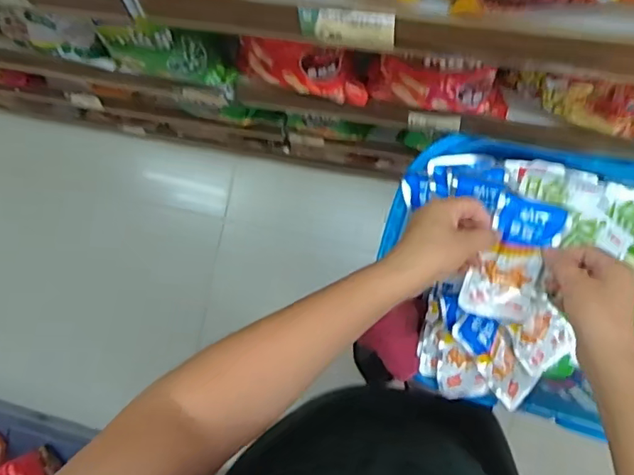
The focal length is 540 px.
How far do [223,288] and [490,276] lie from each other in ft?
3.20

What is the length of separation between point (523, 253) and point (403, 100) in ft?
0.65

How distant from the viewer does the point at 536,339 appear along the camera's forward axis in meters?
0.62

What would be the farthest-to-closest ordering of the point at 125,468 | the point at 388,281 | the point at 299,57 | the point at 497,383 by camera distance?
the point at 497,383 > the point at 299,57 > the point at 388,281 > the point at 125,468

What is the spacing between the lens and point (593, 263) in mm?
488

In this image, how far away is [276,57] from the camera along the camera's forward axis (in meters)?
0.56

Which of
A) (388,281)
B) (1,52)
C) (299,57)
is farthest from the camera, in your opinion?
(1,52)

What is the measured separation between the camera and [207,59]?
615mm

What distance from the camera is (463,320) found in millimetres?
591

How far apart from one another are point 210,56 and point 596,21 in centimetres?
40.2

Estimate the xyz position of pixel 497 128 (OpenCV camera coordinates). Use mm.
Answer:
(205, -124, 615)

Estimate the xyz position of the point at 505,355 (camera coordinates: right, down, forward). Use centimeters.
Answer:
(21.6, 13.5, 61.4)

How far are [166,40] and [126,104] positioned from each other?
1.396ft

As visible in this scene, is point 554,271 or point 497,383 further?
point 497,383

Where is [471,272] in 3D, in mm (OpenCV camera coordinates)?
(154, 35, 538)

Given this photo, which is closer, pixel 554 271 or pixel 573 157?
pixel 554 271

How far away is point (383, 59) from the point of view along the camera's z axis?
21.22 inches

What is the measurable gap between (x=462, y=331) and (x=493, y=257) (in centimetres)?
10.6

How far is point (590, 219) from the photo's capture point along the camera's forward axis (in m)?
0.59

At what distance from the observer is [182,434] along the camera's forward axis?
360mm

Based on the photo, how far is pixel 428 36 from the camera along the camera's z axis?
44.0 cm

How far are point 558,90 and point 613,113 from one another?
0.06m

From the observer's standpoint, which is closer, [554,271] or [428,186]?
[554,271]
